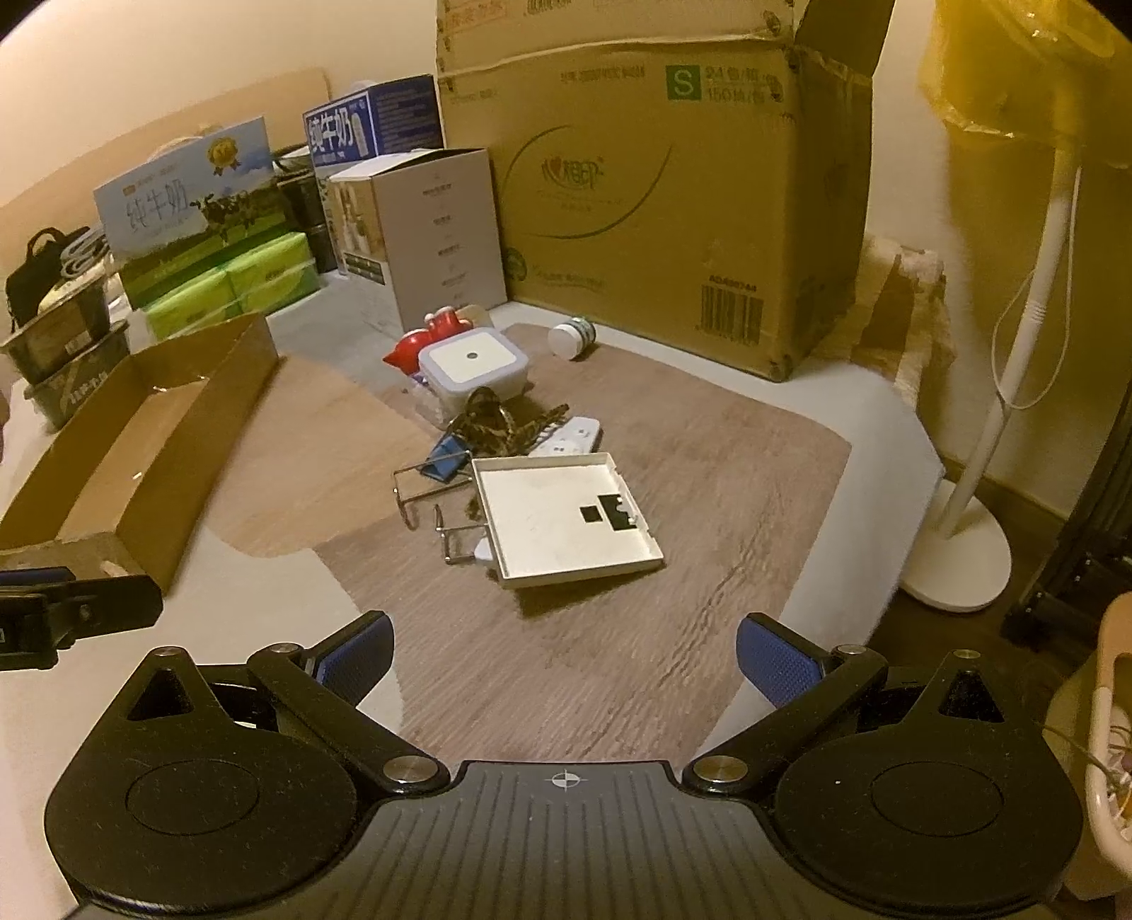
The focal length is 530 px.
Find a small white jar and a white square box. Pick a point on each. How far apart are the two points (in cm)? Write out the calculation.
Small white jar: pixel (572, 338), depth ≈ 43.6 cm
White square box: pixel (472, 365), depth ≈ 34.7 cm
Gap across the image ≈ 8.1 cm
Depth gap = 43.6 − 34.7 = 8.9 cm
Distance = √(gap across the image² + depth gap²) = √(8.1² + 8.9²) = 12.0 cm
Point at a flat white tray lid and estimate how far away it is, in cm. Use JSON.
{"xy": [567, 521], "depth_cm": 29.2}
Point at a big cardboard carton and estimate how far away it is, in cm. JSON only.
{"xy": [659, 192], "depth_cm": 36.6}
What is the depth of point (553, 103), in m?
0.37
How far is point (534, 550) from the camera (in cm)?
27.0
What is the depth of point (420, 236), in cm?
45.2
